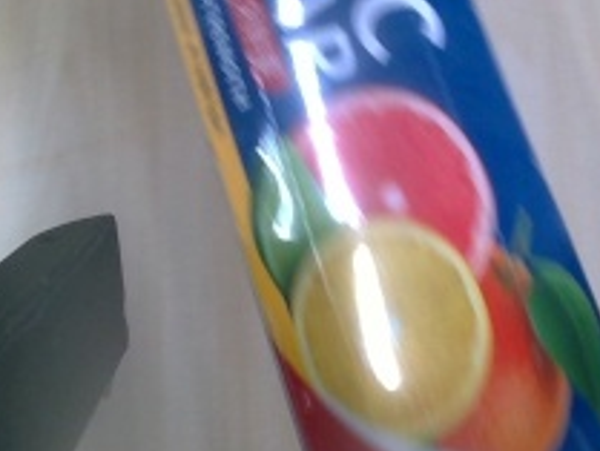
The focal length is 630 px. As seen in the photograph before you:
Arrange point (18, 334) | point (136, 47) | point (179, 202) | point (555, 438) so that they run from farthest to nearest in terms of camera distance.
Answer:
point (136, 47), point (179, 202), point (555, 438), point (18, 334)

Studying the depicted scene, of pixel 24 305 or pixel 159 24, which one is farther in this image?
pixel 159 24

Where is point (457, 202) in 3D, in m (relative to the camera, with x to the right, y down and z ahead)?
(0.024, -0.003, 0.092)

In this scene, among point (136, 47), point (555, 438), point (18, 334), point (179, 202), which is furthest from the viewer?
point (136, 47)

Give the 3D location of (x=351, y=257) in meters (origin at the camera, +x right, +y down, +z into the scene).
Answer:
(0.008, 0.005, 0.091)

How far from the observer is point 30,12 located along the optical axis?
0.875 feet

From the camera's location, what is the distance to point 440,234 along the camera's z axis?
0.299 feet

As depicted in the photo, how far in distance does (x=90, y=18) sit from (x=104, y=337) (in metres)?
0.212

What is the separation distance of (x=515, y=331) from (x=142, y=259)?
0.165m

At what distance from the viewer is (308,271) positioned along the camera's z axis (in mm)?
92

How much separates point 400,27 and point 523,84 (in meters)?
0.166

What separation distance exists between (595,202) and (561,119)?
3.6 centimetres

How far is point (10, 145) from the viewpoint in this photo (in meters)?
0.248

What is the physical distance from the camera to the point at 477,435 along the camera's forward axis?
0.288ft

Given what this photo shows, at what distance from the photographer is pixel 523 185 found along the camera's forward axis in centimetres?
9.4

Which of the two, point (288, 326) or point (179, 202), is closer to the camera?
point (288, 326)

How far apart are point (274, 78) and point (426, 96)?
23 millimetres

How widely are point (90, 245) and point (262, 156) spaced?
0.027 metres

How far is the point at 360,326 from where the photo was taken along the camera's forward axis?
90 millimetres

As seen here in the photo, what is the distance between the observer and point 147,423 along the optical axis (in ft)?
0.694

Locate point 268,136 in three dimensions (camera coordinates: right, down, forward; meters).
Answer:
(-0.004, -0.013, 0.092)

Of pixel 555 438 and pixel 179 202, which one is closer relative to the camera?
pixel 555 438

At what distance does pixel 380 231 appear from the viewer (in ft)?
0.300
